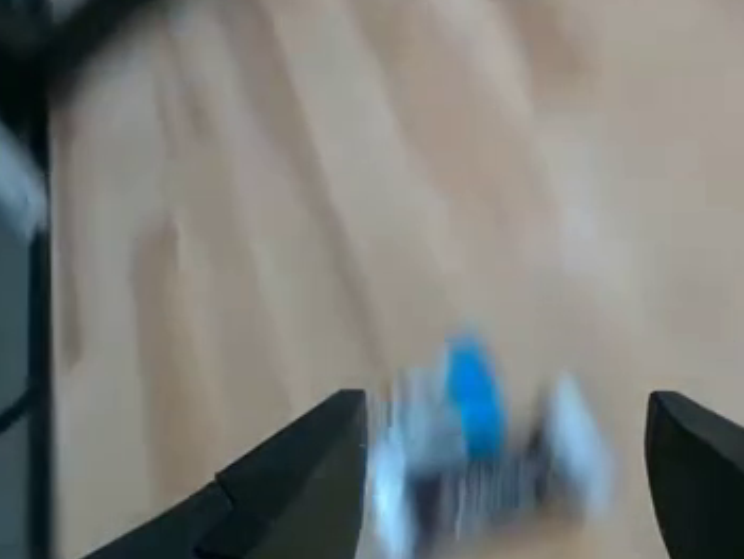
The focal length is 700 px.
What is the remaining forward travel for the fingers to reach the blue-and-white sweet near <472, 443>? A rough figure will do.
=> 10 cm.
